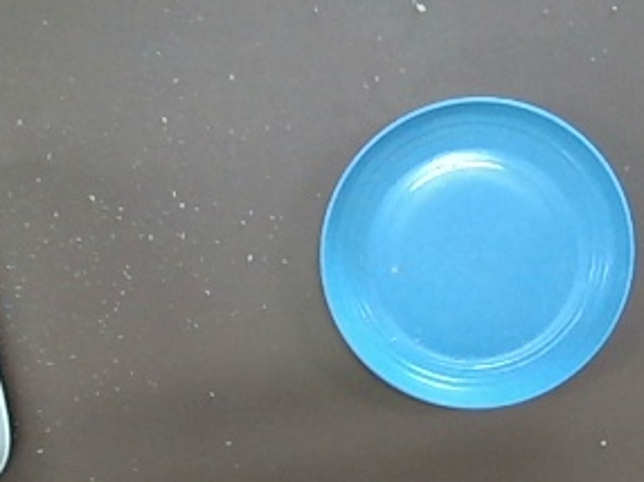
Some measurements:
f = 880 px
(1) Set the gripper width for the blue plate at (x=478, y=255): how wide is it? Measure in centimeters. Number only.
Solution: 19.8
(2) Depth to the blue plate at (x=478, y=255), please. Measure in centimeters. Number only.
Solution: 56.6
